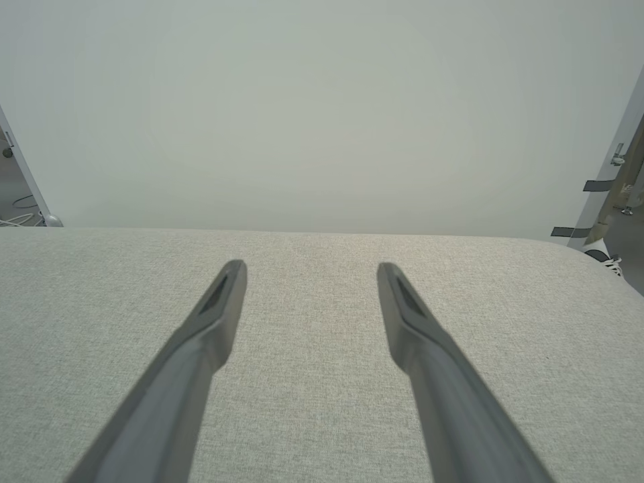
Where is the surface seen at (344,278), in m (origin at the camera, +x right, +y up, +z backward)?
(0.025, -0.041, -0.369)

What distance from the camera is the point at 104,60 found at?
0.56 m

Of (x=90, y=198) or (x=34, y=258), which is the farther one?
(x=90, y=198)

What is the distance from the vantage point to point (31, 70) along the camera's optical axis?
0.58 metres

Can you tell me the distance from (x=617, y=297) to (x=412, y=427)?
0.993ft

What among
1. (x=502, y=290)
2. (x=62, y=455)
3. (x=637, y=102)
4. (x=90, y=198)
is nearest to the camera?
(x=62, y=455)

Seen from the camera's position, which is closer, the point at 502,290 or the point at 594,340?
the point at 594,340

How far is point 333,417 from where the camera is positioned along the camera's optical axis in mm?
232

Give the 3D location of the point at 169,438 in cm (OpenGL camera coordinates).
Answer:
(-2.7, -3.5, -5.6)

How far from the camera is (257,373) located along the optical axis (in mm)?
259

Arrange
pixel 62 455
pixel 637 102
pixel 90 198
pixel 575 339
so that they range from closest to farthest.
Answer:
pixel 62 455 → pixel 575 339 → pixel 637 102 → pixel 90 198

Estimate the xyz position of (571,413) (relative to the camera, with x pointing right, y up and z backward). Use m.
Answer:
(0.181, -0.125, -0.243)

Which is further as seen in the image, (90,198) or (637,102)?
(90,198)

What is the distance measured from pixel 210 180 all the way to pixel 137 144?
0.538ft

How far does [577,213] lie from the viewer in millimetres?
607

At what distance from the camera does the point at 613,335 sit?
1.032ft

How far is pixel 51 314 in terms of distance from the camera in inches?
12.04

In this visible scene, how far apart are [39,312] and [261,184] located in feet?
1.39

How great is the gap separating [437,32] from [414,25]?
35 millimetres

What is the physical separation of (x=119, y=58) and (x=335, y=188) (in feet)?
1.49

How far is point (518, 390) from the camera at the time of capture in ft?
0.84

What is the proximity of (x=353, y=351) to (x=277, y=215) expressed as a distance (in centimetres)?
44.6

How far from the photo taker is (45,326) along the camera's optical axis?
0.29 m
